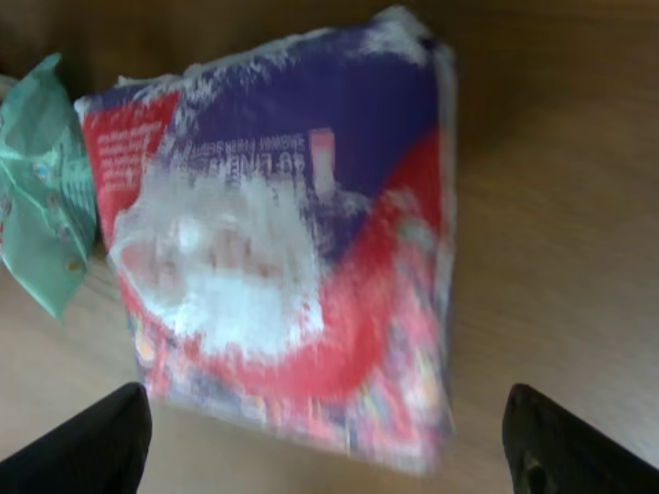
the green packet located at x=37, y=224 less than 0.3 m from the end effector fingertips
a. No b. Yes
b
